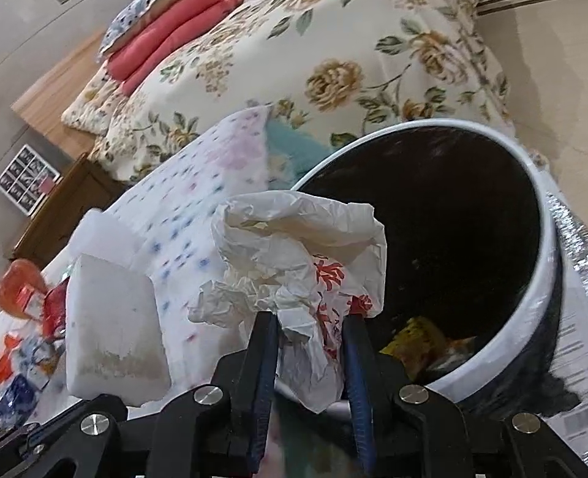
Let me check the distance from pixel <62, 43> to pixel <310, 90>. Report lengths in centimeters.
Approx. 169.5 centimeters.
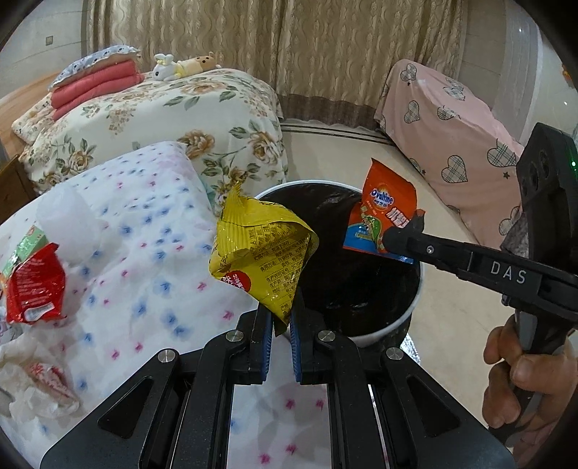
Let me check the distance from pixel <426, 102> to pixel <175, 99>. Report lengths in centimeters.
Approx. 150.1 centimeters.
